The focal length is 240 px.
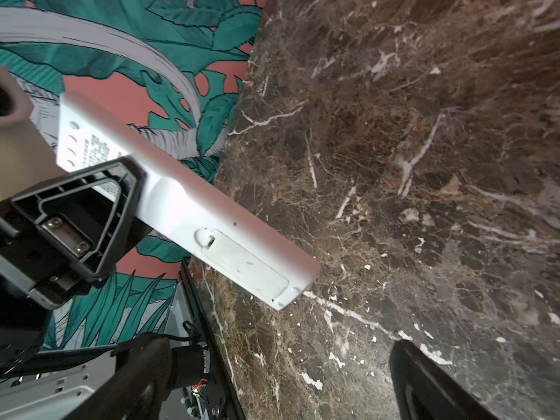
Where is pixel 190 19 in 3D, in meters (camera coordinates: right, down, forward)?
(-0.199, -0.395, 0.536)

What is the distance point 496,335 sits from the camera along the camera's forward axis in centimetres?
14.9

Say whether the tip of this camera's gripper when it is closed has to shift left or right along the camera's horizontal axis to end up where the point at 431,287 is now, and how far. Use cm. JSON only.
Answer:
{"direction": "right", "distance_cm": 11.9}

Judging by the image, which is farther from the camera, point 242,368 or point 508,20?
point 242,368

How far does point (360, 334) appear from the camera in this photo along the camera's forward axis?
220 mm

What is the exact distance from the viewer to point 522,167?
0.156 meters

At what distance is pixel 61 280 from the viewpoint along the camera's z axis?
0.156 m

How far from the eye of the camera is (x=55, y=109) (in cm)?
46.0

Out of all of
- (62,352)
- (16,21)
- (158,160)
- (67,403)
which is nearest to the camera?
(158,160)

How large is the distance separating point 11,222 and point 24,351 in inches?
6.18

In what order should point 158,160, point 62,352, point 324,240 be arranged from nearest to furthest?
point 158,160 → point 324,240 → point 62,352

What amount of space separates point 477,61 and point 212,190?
0.224 m

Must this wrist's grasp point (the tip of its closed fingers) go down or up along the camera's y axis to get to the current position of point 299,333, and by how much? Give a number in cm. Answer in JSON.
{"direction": "down", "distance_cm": 8.6}

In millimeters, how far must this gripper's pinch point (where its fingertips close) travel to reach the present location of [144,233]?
146

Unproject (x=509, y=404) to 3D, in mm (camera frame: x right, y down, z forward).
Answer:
(138, 109, 138)

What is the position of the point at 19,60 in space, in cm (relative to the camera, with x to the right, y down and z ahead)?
(-45.6, -24.5, 41.9)

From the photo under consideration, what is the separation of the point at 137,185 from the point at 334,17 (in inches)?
13.97

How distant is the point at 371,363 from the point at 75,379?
15.99 inches

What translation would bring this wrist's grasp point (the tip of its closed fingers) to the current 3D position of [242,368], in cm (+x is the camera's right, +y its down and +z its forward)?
(-5.7, 17.6, 26.4)

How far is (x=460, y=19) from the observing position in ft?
0.676

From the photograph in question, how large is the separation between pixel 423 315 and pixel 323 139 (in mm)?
216

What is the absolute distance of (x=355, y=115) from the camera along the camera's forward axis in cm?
27.7

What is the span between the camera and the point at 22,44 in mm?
416

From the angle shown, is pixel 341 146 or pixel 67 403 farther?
pixel 67 403

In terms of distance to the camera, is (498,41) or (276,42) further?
(276,42)

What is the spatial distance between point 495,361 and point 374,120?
21.2 centimetres

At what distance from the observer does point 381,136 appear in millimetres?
244
